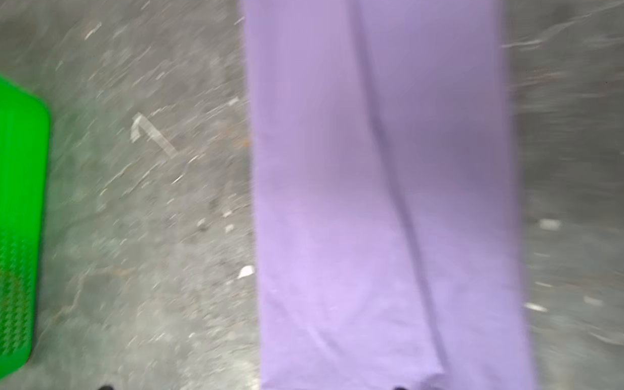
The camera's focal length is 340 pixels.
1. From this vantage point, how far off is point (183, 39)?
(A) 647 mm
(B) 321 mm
B
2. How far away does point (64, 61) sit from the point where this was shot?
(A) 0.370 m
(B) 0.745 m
A
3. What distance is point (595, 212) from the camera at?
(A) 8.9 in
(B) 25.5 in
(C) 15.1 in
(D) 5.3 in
A
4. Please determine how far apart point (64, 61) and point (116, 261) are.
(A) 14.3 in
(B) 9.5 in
B
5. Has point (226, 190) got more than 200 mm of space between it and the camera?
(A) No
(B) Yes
B
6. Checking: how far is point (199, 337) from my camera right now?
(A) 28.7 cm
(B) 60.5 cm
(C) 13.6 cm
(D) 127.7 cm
A
